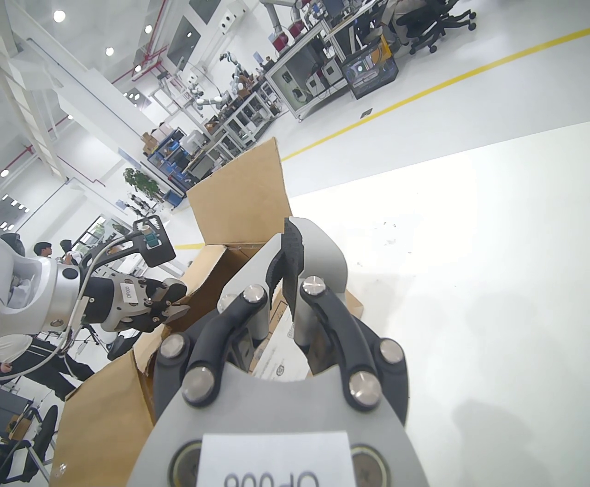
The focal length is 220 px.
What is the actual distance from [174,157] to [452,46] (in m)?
5.21

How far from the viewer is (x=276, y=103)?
466.0cm

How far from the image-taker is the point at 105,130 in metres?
4.57

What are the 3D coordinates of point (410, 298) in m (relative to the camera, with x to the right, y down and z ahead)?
(0.165, 0.082, 0.285)

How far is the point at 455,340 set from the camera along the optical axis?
22.6 cm

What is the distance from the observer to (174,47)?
529.1 centimetres

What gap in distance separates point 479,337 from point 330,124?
283.0cm

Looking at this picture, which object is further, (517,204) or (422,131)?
(422,131)

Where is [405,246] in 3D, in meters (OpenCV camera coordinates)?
(0.185, 0.016, 0.338)

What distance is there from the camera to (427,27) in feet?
6.77

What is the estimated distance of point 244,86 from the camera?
4.52m

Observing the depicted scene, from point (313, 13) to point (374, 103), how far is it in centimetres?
146.9

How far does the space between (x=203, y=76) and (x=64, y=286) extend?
6792mm

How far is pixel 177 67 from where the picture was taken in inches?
218.74

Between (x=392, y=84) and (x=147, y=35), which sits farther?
(x=147, y=35)

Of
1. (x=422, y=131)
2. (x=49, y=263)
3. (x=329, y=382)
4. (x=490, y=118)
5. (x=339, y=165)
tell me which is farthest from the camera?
(x=339, y=165)

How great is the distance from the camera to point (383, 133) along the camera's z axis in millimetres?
1754

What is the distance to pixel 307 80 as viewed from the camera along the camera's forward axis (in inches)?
118.76

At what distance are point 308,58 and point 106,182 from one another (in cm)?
574.3

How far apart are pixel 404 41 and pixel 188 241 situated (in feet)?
12.83

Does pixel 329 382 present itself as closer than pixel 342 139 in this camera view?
Yes

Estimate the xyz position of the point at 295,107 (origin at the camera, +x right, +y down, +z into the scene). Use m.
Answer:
(0.141, -2.047, 3.426)

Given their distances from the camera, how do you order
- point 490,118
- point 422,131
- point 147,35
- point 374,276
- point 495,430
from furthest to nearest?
point 147,35, point 422,131, point 490,118, point 374,276, point 495,430
